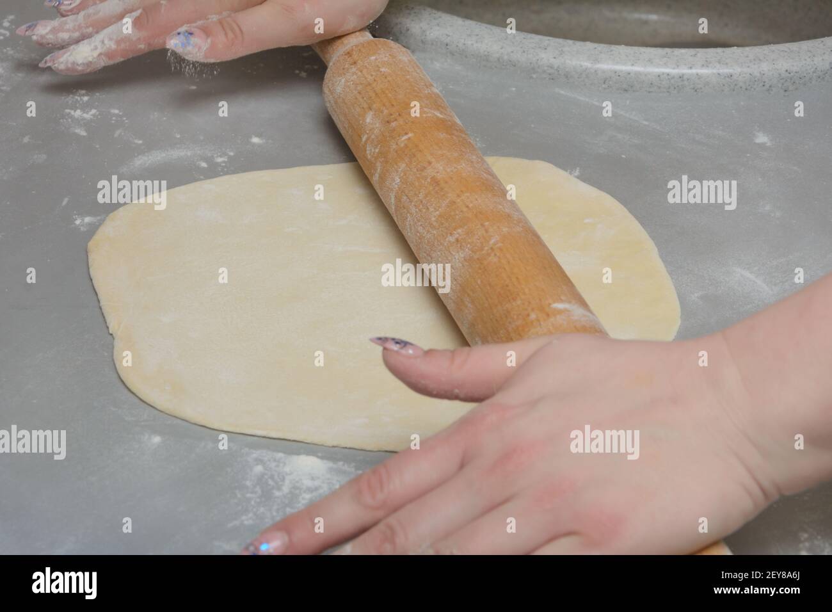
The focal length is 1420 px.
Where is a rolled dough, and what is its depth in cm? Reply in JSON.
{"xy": [325, 299], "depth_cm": 57.3}
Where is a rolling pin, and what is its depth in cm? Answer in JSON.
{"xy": [446, 196], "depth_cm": 56.2}
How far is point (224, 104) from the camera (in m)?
0.707
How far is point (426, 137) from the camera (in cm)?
59.2
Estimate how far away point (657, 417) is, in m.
0.433
